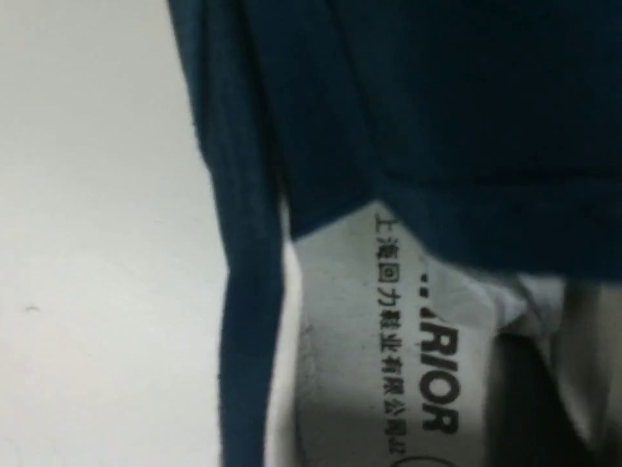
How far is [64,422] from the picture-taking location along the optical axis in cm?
17.6

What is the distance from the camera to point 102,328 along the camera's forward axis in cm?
16.0

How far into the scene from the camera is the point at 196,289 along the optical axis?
0.150 metres

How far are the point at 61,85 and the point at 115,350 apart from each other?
0.070 meters

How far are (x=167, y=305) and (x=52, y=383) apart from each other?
4.6 cm

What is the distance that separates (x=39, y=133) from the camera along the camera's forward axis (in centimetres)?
14.1

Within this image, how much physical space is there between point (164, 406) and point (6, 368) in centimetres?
4.6

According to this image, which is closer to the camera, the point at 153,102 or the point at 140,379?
the point at 153,102

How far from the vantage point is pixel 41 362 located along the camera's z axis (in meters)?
0.168

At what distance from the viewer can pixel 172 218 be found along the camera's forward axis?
14.4 cm

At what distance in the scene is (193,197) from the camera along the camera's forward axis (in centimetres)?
14.0

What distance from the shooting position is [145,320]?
157 mm

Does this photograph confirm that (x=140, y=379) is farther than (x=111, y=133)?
Yes

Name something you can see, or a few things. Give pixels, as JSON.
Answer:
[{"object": "shoe", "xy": [514, 98]}]

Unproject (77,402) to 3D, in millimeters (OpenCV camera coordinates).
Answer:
(-66, 48, 172)

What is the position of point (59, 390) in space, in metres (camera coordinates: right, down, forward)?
(-0.071, 0.044, 0.171)

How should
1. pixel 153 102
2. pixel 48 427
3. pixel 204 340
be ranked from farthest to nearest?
pixel 48 427
pixel 204 340
pixel 153 102
